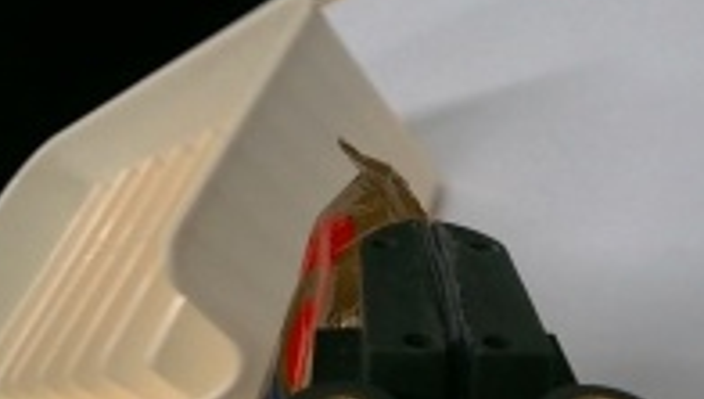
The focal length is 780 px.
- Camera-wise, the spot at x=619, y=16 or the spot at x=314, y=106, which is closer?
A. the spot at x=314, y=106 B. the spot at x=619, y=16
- A
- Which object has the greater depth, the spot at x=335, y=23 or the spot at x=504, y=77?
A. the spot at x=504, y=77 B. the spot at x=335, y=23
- B
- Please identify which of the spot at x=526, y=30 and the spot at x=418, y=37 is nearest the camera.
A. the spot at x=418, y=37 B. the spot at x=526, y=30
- B
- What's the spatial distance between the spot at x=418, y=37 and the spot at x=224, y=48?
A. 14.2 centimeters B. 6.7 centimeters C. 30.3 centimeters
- A
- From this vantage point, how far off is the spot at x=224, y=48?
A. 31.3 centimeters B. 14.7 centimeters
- A
